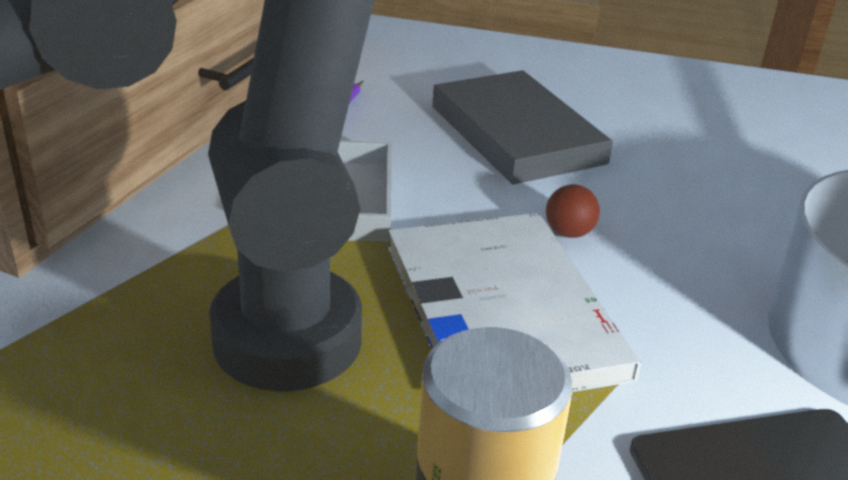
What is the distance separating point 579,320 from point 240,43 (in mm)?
403

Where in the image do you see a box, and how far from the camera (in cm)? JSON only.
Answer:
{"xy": [521, 126], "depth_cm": 87.1}

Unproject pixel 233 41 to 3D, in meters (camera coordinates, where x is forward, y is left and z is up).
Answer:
(0.840, 0.166, 0.173)

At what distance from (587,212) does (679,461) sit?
0.770 feet

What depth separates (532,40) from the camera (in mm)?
1101

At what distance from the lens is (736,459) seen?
571 millimetres

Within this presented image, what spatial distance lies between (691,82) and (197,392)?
0.657 metres

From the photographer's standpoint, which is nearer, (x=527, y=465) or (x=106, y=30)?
(x=527, y=465)

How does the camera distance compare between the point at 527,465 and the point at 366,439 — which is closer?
the point at 527,465

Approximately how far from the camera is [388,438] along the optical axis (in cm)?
58.1

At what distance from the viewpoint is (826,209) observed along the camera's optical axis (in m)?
0.700

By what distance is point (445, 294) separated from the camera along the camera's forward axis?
673 mm

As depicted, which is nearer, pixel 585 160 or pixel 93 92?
pixel 93 92

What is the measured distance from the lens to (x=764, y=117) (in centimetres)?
96.8

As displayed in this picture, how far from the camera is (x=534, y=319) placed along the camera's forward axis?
2.150 ft

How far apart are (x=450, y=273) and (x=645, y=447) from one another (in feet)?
0.630

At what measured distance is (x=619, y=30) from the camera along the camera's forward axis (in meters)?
3.035

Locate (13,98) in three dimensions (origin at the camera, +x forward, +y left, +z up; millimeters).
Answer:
(631, 269, 93)
